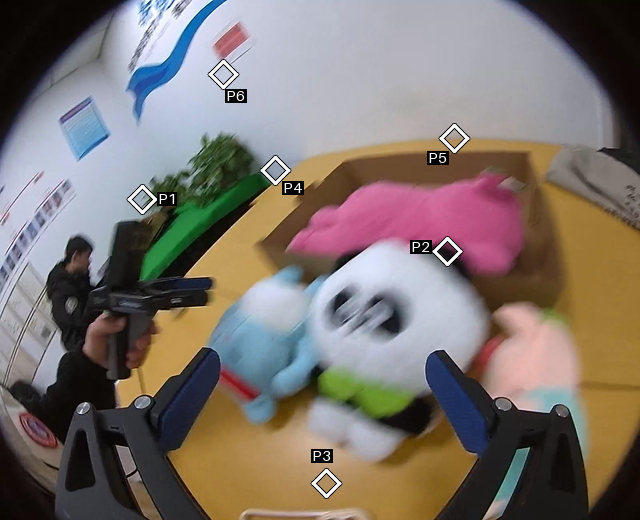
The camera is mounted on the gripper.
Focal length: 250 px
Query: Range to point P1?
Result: around 1.890 meters
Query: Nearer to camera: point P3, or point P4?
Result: point P3
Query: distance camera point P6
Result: around 0.873 meters
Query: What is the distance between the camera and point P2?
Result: around 0.211 meters
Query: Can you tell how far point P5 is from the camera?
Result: around 0.704 meters
